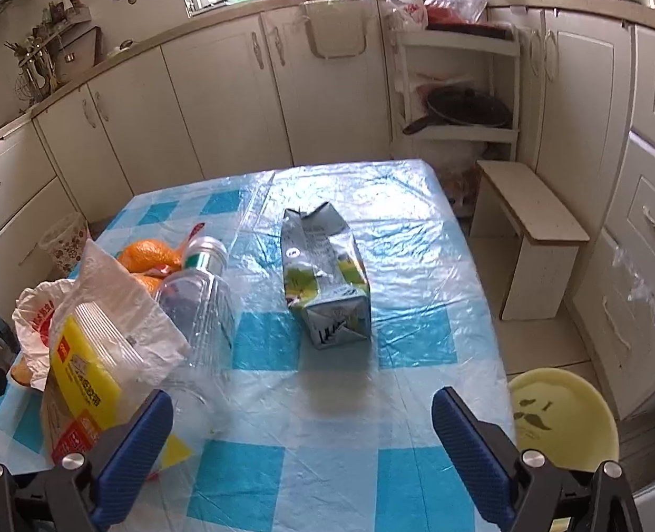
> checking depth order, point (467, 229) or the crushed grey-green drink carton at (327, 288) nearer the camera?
crushed grey-green drink carton at (327, 288)
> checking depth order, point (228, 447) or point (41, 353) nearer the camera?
point (228, 447)
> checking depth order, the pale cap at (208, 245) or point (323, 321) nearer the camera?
point (323, 321)
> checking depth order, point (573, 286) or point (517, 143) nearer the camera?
point (573, 286)
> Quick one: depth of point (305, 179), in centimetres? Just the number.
44
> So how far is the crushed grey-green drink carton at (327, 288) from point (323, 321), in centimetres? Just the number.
3
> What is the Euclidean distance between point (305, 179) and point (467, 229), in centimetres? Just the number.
72
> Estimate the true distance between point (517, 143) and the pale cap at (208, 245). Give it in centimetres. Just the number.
97
